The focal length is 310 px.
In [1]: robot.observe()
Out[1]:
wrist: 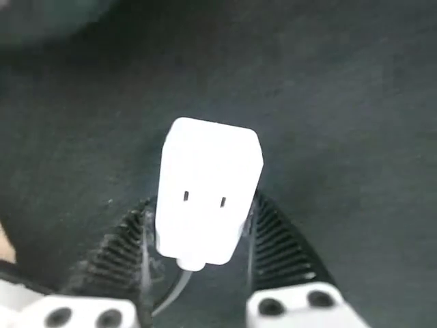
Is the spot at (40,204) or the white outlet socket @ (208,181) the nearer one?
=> white outlet socket @ (208,181)
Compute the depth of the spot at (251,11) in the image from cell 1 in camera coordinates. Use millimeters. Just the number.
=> 114
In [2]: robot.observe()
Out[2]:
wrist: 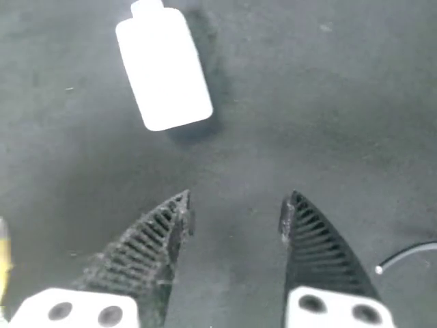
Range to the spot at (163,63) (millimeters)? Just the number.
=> 135
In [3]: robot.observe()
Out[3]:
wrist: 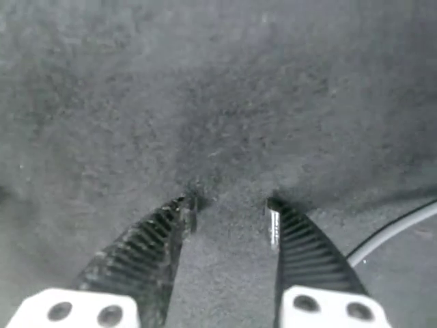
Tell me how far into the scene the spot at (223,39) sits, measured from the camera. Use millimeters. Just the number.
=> 106
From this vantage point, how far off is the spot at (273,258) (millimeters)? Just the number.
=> 160
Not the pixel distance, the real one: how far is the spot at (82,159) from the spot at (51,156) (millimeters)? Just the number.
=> 14
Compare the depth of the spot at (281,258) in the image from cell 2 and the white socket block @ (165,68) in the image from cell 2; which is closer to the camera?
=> white socket block @ (165,68) in the image from cell 2
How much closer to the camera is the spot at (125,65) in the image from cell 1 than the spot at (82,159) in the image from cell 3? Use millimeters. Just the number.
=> 23
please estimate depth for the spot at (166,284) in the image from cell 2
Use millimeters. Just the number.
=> 96
